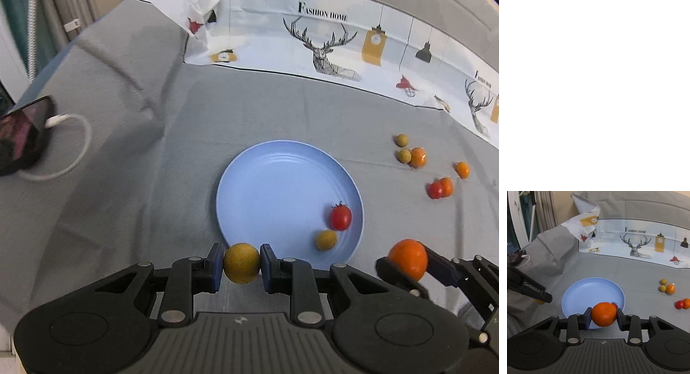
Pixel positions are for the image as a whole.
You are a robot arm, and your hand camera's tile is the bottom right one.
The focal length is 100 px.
Measured from the camera, the orange seen at (x=604, y=314) is 12 centimeters away.
Taking the spot at pixel (x=628, y=317) as the reference, the spot at pixel (x=585, y=232) is farther away by 48 centimeters.
From the viewpoint of this photo, the spot at pixel (x=618, y=280) is 41 centimeters away.
Looking through the camera, the spot at pixel (x=522, y=231) is about 77 centimeters away.
A straight line from the spot at pixel (x=600, y=275) to the orange seen at (x=604, y=314) would be 33 centimeters long.
